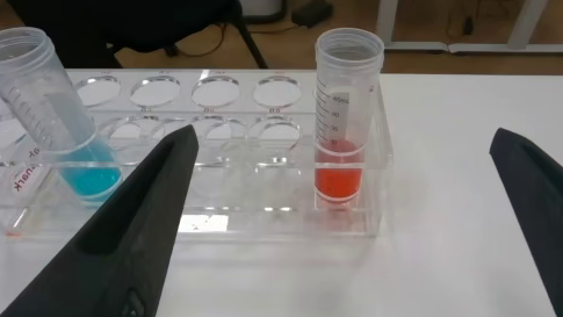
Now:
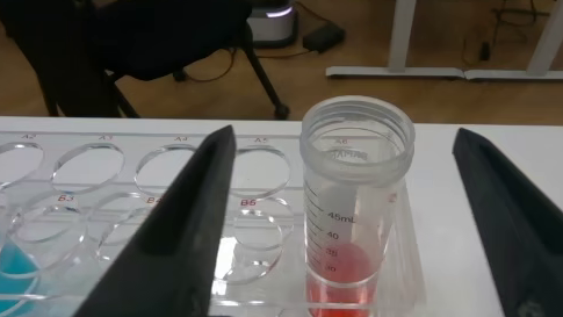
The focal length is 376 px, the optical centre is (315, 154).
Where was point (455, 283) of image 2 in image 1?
[422, 183]
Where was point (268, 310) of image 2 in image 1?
[287, 201]
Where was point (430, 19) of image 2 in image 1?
out of view
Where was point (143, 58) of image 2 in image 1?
[141, 31]
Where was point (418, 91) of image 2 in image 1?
[404, 64]
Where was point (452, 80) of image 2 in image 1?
[436, 54]
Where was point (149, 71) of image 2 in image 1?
[148, 43]
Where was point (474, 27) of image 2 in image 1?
[458, 2]
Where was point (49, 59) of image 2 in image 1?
[52, 32]
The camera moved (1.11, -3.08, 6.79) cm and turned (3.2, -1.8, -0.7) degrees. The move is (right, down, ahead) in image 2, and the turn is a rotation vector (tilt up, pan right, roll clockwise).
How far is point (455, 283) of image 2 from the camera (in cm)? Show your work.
Same point in image 1: (422, 183)
Lens distortion: small
Corrected for the turn = (422, 183) rotated by (-3.2, 1.8, 0.7) degrees = (435, 206)
Disparity in y = 206 − 283 = -77 px
Pixels from centre = 206 − 154 = 52 px
Depth = (focal length × move down − pixels from centre × move ahead) / disparity = (376 × (-3.08) − 52 × 6.79) / (-77) = (-1158.08 − 353.08) / (-77) = -1511.16 / (-77) = 19.6 cm
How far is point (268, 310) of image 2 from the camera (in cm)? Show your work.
Same point in image 1: (287, 201)
Lens distortion: small
Corrected for the turn = (287, 201) rotated by (-3.2, 1.8, 0.7) degrees = (298, 222)
Disparity in y = 222 − 310 = -88 px
Pixels from centre = 222 − 154 = 68 px
Depth = (focal length × move down − pixels from centre × move ahead) / disparity = (376 × (-3.08) − 68 × 6.79) / (-88) = (-1158.08 − 461.72) / (-88) = -1619.8 / (-88) = 18.4 cm
